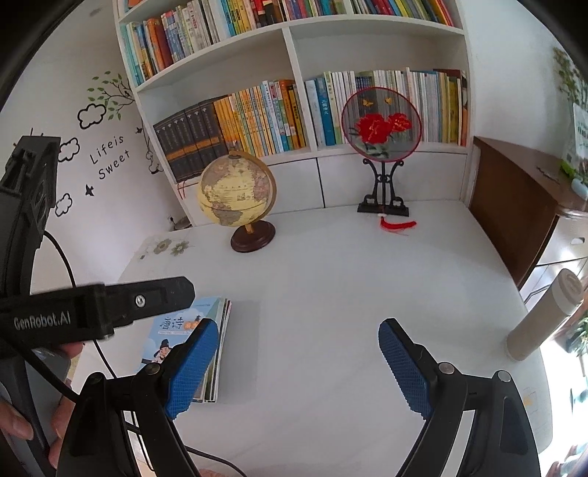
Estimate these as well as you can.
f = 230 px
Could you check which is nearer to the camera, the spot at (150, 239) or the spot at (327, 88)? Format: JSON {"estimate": "spot at (327, 88)"}
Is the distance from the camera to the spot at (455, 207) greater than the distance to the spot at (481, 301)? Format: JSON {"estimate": true}
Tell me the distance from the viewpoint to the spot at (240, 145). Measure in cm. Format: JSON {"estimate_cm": 61.8}
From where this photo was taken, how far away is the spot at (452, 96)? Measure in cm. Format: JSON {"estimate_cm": 40.7}
